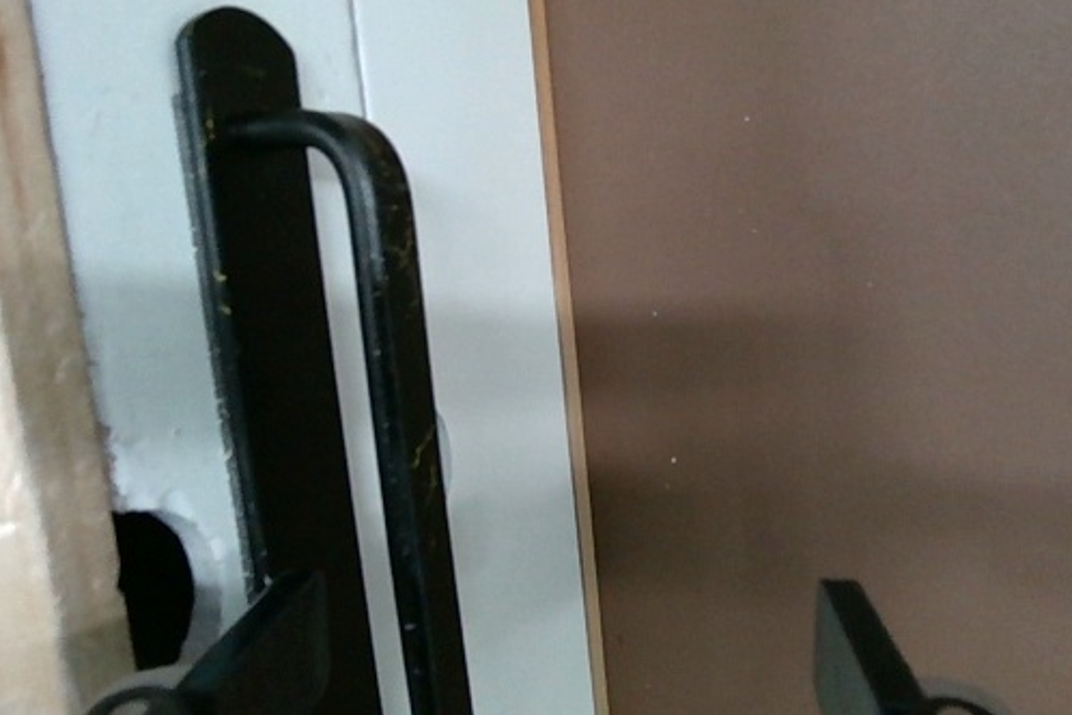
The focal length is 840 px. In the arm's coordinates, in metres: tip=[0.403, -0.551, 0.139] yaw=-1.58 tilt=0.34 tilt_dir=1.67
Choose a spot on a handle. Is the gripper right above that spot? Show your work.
Handle: pixel (252, 134)
Going straight down, the gripper lands at: (733, 431)
Error right in the picture: about -0.056 m
Error up in the picture: about 0.096 m
Picture right, in the arm's axes = (cos(yaw), sin(yaw)) = (cos(-1.58), sin(-1.58)) = (-0.009, -1.000)
Picture up, in the arm's axes = (-sin(yaw), cos(yaw)) = (1.000, -0.009)
Move = error right * picture right + error up * picture up = -0.056 * (-0.009, -1.000) + 0.096 * (1.000, -0.009) = (0.097, 0.055) m
Goal = tip + move = (0.403, -0.551) + (0.097, 0.055) = (0.500, -0.496) m
Distance to move = sqrt(0.097^2 + 0.055^2) = 0.112 m
Lined up (within 0.02 m)? 0.112 >= 0.02, so no
